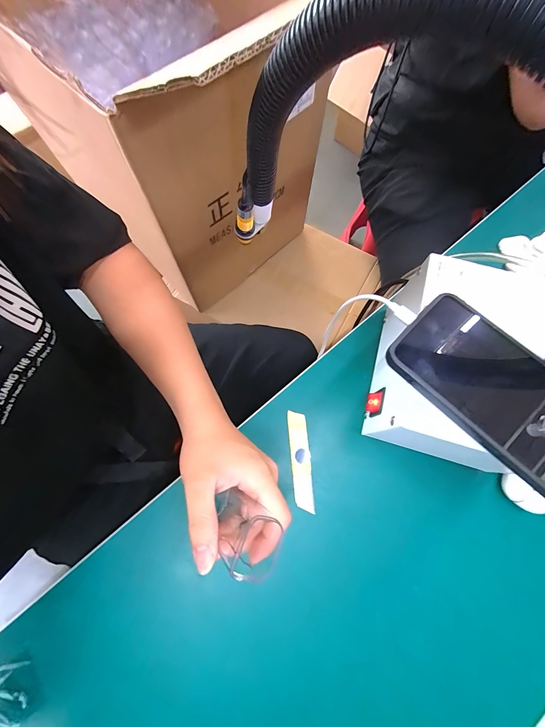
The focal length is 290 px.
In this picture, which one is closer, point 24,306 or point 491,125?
point 24,306

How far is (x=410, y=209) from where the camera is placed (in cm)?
59.6

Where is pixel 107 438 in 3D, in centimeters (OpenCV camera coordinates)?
(-23.5, 10.7, 41.1)

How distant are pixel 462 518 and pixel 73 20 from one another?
98.1cm

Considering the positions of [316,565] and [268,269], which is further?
[268,269]

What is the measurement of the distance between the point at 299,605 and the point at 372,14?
20.05 inches

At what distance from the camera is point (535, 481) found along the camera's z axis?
18.6 centimetres

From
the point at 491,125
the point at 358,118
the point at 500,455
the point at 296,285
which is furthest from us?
the point at 358,118

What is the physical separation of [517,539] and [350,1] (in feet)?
1.42

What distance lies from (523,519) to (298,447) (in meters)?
0.23

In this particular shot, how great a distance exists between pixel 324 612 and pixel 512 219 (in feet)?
2.24

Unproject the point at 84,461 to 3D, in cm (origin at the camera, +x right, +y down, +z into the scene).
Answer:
(-25.2, 13.1, 38.7)

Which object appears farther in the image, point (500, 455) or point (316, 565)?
point (316, 565)

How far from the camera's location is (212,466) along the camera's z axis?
227 millimetres

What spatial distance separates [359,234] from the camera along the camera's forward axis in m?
1.17

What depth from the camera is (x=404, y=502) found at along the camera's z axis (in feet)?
1.15

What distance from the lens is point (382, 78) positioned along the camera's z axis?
0.63 metres

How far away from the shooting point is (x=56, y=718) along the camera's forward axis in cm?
28.6

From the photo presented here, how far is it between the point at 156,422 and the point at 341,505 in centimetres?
29.0

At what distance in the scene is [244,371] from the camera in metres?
0.52

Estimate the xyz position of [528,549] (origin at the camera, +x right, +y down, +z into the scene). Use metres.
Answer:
(0.253, 0.183, 0.285)

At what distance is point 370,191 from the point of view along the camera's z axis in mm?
672

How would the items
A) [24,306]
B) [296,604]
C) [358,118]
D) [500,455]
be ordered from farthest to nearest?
[358,118]
[296,604]
[24,306]
[500,455]
